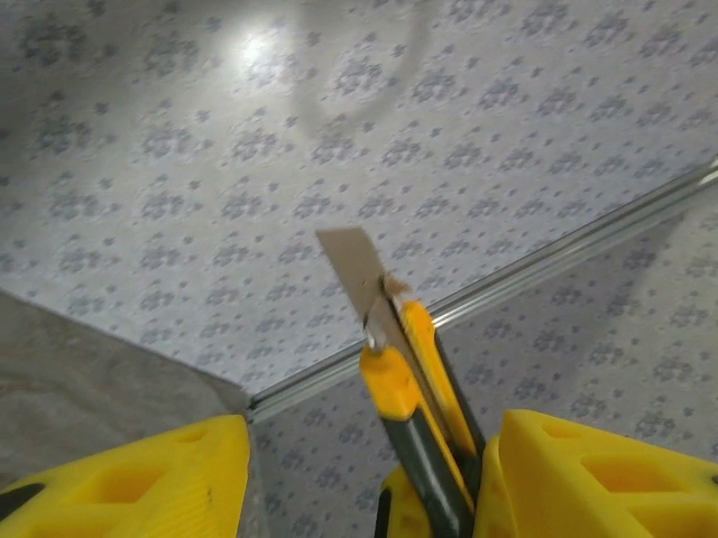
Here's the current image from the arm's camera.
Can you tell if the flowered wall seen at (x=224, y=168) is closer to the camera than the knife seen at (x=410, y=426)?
no
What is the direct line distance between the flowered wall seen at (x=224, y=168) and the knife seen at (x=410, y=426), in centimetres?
About 42.5 centimetres apart.
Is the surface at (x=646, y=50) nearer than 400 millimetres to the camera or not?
no
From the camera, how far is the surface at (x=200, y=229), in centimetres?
Looks like 53.8 centimetres.
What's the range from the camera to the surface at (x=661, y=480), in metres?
I'd estimate 0.064 metres.
